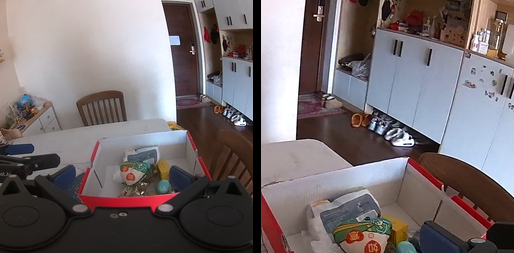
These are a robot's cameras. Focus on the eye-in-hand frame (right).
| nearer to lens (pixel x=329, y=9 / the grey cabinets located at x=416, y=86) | the grey cabinets located at x=416, y=86 |
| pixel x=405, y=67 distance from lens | 2.44 metres |
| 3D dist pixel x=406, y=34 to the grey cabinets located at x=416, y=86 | 0.47 metres |
